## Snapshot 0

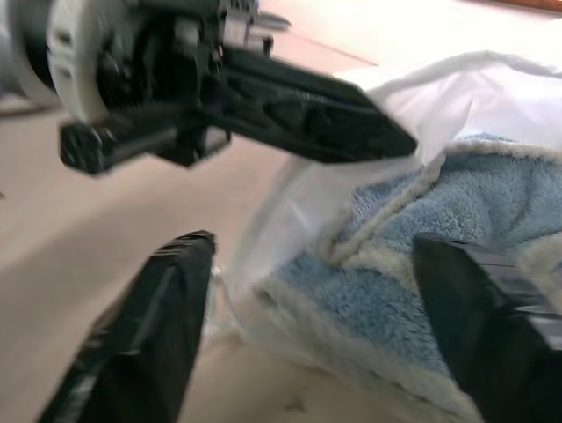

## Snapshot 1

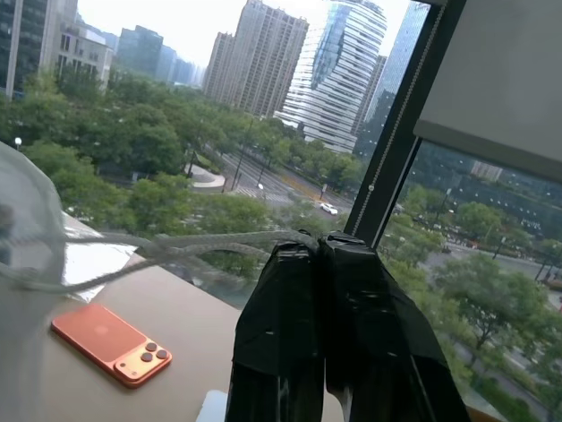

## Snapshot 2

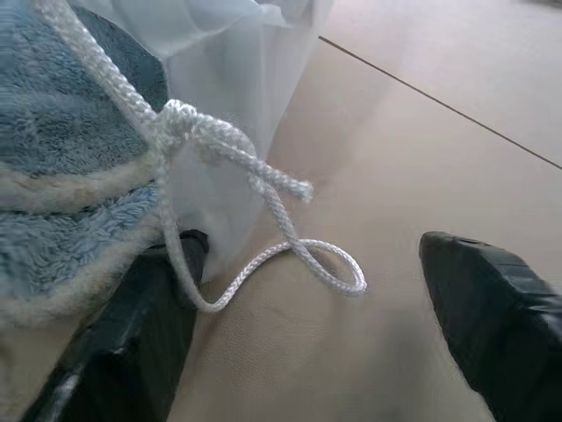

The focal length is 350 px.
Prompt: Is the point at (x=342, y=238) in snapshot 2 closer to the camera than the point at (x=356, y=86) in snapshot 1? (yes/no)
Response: yes

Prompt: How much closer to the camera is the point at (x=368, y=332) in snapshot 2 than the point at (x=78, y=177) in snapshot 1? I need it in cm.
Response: 89 cm

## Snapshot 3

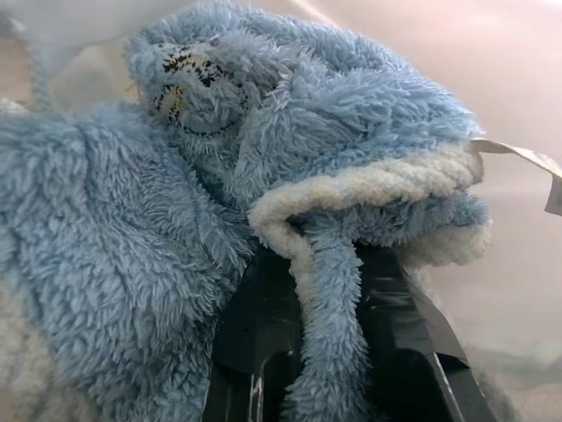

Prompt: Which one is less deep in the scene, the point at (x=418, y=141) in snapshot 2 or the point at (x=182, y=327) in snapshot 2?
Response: the point at (x=182, y=327) in snapshot 2

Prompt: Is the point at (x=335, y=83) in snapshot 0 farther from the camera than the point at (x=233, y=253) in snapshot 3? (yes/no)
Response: yes

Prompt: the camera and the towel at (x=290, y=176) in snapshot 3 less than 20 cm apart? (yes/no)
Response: yes

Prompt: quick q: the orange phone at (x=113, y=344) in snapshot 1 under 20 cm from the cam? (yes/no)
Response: no

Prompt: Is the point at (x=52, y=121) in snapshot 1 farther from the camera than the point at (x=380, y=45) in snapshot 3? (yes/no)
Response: yes

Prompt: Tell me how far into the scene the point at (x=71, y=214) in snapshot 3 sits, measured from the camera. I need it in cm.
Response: 6 cm

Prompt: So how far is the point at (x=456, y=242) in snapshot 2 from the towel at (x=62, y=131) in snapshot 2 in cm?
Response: 10 cm

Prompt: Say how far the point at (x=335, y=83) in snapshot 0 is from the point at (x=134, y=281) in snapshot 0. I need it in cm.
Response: 9 cm

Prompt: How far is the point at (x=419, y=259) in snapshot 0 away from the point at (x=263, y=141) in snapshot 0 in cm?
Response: 7 cm

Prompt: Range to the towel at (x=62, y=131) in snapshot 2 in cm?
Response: 8 cm

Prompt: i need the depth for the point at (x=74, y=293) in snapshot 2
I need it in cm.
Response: 7 cm

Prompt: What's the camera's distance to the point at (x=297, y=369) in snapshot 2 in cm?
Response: 9 cm

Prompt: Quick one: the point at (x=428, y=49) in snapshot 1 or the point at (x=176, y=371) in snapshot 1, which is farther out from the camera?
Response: the point at (x=428, y=49) in snapshot 1

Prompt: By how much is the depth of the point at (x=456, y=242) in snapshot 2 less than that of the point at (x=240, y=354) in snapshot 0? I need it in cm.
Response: 7 cm

